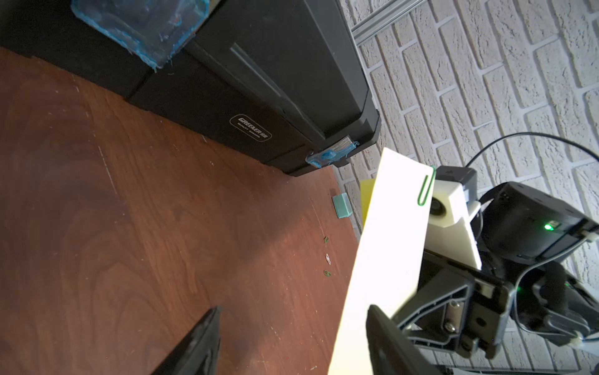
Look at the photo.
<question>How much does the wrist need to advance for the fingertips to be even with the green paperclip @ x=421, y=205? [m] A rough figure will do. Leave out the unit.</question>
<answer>0.07</answer>
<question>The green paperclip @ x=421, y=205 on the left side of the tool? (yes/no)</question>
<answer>No</answer>
